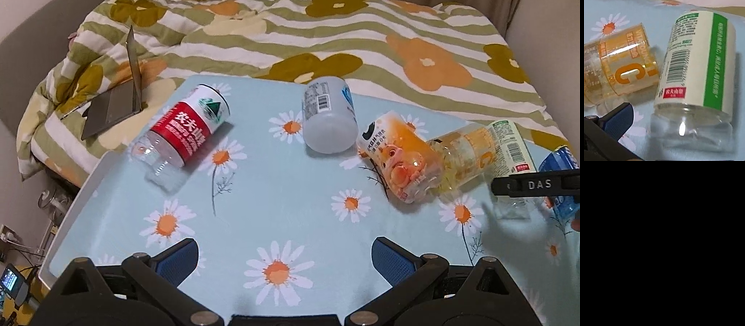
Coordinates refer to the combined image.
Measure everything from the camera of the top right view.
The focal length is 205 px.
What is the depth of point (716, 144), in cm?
17.2
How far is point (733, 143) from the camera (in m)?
0.172
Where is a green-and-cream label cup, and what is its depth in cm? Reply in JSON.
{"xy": [699, 77], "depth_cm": 14.1}
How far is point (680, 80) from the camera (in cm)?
14.2
